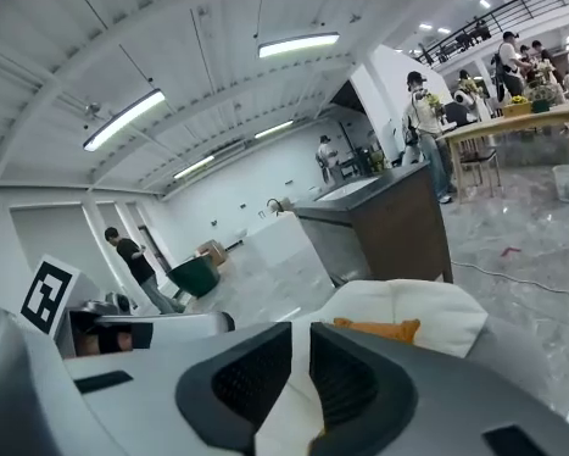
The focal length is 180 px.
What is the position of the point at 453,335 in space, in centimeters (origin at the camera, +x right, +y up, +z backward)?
(38.2, -25.1, -28.2)

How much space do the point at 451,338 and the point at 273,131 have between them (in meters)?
5.16

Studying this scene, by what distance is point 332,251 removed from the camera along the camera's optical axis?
1.02m

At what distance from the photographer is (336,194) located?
1085 millimetres

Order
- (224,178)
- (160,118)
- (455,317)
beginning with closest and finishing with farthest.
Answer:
(455,317)
(160,118)
(224,178)

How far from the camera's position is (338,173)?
14.522 feet

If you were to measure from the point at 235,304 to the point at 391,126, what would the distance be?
4.61m

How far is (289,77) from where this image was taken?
2798mm

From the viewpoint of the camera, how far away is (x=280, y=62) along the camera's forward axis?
98.88 inches

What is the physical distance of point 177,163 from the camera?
413.4 centimetres

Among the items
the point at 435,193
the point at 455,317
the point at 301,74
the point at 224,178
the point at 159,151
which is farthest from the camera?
the point at 224,178

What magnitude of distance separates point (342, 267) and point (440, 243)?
0.52 metres

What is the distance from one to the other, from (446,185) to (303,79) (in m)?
3.40

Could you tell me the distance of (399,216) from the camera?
24.85 inches

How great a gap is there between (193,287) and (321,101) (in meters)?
5.19

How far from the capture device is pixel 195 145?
4048 mm

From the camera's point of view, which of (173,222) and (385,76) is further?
(173,222)

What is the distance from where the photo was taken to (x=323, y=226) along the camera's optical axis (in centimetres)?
93.4

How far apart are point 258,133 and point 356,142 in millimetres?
2719

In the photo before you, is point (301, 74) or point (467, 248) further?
point (301, 74)

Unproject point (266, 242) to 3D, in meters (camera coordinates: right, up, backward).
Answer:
(-0.259, -0.196, -2.583)

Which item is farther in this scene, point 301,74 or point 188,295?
point 188,295

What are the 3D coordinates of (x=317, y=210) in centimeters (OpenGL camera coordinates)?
(16.1, 8.8, -89.0)
